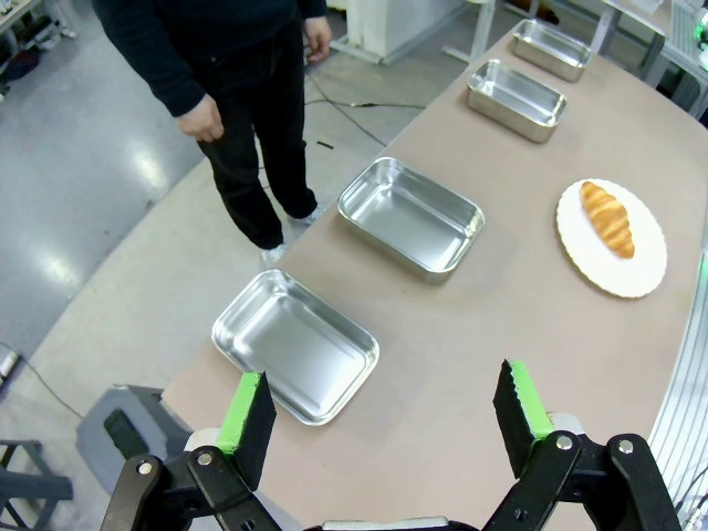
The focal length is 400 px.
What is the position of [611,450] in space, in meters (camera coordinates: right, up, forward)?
(0.069, -0.048, 0.085)

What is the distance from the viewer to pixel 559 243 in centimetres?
57.4

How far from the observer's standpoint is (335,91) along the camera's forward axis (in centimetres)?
201.6

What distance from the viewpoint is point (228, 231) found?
5.490 feet

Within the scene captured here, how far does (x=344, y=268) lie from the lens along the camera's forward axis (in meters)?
0.563

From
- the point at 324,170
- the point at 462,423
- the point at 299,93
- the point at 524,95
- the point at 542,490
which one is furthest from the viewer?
the point at 324,170

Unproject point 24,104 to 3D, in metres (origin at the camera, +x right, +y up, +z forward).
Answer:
(-2.723, 1.380, 2.297)

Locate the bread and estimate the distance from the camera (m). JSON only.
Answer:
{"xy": [606, 218], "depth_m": 0.551}

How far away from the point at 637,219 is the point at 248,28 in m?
0.804

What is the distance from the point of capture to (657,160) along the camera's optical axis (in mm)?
653

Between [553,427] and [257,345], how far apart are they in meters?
0.456

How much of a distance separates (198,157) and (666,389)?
2028 mm

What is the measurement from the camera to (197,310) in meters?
1.523

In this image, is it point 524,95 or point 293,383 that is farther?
point 524,95

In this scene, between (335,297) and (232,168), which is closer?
(335,297)

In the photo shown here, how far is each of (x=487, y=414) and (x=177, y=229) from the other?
1.598m

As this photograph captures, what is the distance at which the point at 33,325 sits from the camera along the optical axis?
1.492 metres

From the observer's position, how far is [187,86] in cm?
68.1
